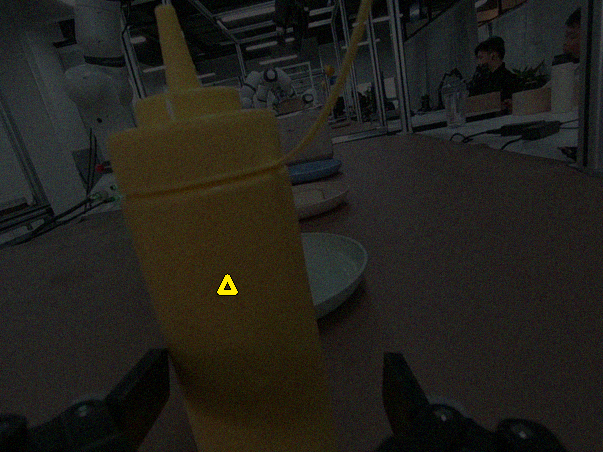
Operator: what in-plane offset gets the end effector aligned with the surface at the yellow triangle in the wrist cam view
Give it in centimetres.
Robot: left by 1.2 centimetres, then up by 5.0 centimetres
